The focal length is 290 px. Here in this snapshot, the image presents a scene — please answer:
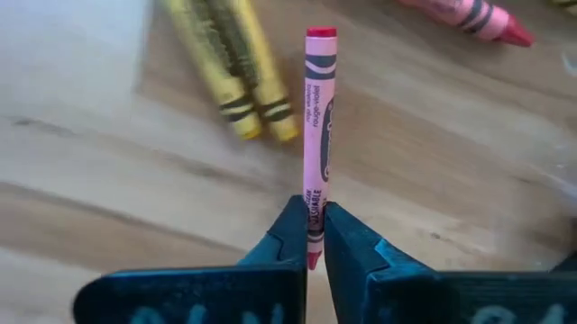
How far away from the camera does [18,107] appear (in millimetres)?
102

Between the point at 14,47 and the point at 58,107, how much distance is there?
0.81 inches

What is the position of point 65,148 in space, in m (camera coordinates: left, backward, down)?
(0.087, -0.111, -0.006)

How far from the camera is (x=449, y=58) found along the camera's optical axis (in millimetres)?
95

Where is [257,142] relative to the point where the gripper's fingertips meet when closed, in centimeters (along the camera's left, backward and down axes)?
(2.4, -0.1, -2.6)

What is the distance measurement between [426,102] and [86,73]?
116 millimetres

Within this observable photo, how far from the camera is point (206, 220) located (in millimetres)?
130

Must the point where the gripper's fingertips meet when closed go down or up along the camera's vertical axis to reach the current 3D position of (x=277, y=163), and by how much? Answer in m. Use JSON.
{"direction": "up", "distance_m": 0.018}

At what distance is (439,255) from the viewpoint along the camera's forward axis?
0.14 meters

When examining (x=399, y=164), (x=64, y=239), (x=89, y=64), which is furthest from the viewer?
(x=64, y=239)

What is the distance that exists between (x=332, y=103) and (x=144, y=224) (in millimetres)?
101

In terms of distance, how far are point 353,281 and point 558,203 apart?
118mm

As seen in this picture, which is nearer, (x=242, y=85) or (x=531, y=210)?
(x=242, y=85)

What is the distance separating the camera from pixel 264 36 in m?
0.09

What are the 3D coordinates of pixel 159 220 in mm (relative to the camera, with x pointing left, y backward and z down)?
(60, -130, 26)

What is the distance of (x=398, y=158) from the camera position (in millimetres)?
114

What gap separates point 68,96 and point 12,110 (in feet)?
0.07

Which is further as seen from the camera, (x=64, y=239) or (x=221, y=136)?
(x=64, y=239)

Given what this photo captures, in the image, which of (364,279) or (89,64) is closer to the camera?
(364,279)

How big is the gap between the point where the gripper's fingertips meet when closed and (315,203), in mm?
12

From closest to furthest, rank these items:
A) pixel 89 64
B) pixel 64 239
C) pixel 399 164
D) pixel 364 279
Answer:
pixel 364 279, pixel 89 64, pixel 399 164, pixel 64 239

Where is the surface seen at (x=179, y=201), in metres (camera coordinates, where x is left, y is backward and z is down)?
(0.048, -0.124, 0.016)

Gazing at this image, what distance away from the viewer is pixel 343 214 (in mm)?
92

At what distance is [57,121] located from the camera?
0.10 meters

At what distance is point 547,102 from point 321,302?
138mm

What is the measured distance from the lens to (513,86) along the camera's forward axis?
100 mm

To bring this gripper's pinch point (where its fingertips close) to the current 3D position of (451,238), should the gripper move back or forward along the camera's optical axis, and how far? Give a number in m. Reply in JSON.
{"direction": "forward", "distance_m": 0.027}
